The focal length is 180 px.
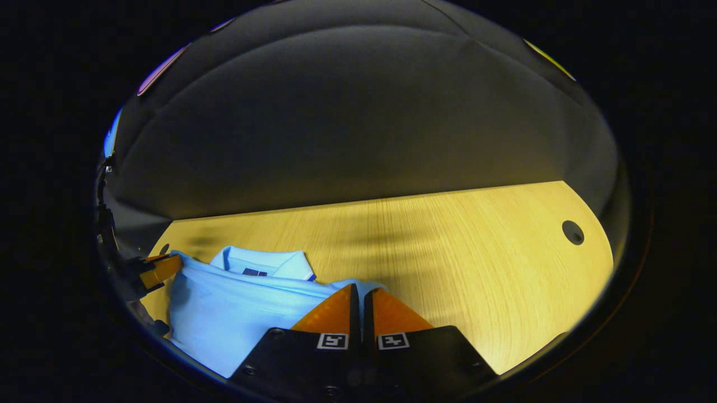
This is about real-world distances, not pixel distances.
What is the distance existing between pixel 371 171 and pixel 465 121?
0.127 metres

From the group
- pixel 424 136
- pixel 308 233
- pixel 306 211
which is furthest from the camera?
pixel 306 211

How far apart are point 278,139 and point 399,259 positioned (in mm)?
191

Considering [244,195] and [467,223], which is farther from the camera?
[244,195]

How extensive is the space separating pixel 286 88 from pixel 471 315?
277 millimetres

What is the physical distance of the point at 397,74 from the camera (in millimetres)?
107

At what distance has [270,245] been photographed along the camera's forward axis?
21.8 cm

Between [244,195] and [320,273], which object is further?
[244,195]

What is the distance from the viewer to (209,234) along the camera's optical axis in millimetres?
261

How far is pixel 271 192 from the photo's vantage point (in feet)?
0.775

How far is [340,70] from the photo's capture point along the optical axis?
105mm

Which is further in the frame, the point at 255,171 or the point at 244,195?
the point at 244,195

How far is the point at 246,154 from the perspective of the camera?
17.6 cm

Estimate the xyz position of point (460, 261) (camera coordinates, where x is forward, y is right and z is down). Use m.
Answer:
(0.153, 0.102, 0.064)

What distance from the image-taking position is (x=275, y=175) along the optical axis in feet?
0.685

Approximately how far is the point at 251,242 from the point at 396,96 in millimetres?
278

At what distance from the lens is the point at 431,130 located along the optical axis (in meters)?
0.156

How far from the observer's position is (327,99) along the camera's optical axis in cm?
13.1

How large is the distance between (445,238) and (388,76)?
0.623ft

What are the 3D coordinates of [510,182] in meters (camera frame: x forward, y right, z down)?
(0.210, 0.241, -0.043)

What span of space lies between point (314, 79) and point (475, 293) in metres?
0.256

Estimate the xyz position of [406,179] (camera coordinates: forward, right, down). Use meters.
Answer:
(0.220, 0.060, -0.038)

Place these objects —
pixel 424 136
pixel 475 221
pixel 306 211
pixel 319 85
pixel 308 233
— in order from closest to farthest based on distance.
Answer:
pixel 319 85 < pixel 424 136 < pixel 475 221 < pixel 308 233 < pixel 306 211
